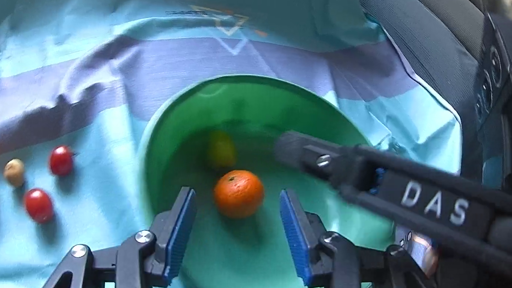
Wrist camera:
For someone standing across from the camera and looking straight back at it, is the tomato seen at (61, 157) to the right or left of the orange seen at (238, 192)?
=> right
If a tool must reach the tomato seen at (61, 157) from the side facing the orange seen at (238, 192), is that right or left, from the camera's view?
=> right
